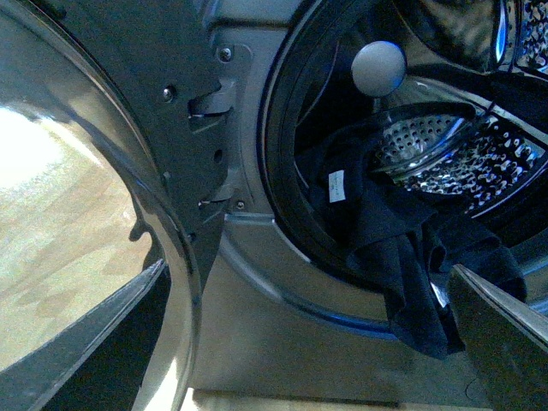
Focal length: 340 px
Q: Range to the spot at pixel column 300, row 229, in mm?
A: Roughly 380 mm
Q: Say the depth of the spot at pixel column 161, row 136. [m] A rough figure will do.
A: Roughly 0.22 m
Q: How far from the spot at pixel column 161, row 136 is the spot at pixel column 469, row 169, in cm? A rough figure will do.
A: Roughly 67 cm
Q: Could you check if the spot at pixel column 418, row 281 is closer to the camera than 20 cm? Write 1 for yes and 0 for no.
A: 0
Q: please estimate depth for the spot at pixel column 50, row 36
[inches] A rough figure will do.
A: Roughly 5 in
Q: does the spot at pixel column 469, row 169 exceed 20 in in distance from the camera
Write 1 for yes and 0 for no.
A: 1
